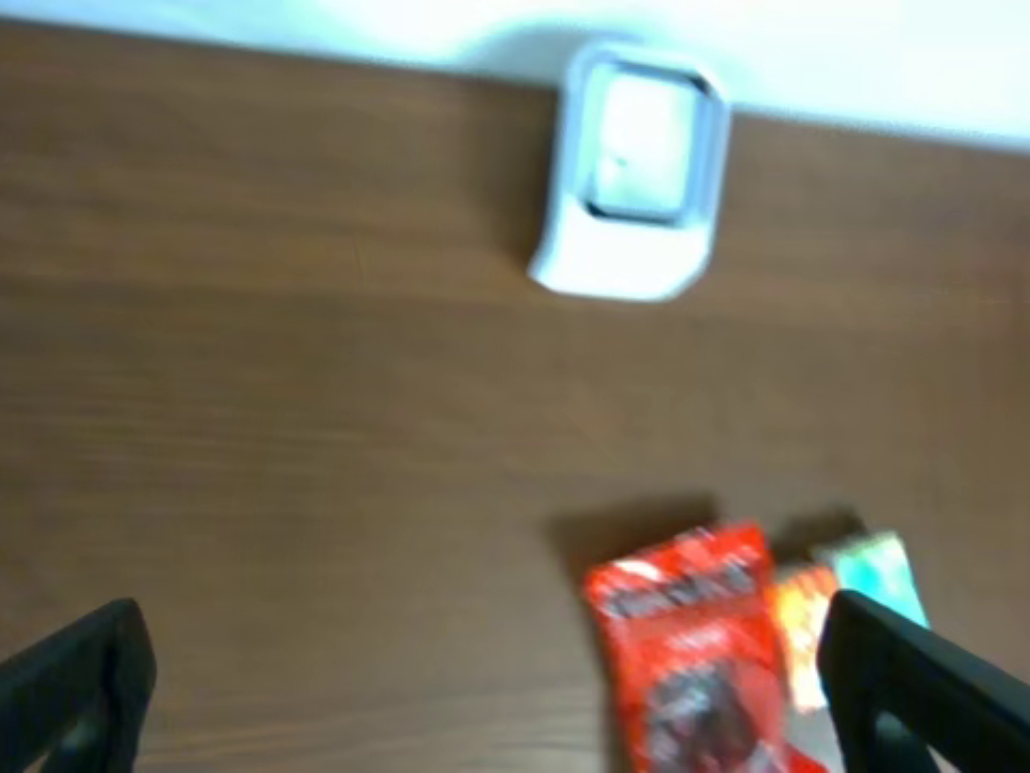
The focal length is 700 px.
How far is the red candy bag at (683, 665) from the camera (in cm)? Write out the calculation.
True size ≈ 9.9 cm
Edges: (616, 680), (778, 645)
Size in the image = √((778 - 616)² + (680 - 645)²) = 166 px
Distance = focal length × true size / size in the image = 700 × 9.9 / 166 = 41.7 cm
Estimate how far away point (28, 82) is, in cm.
39.6
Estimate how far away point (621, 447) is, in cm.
44.0
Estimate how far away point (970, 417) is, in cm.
50.0
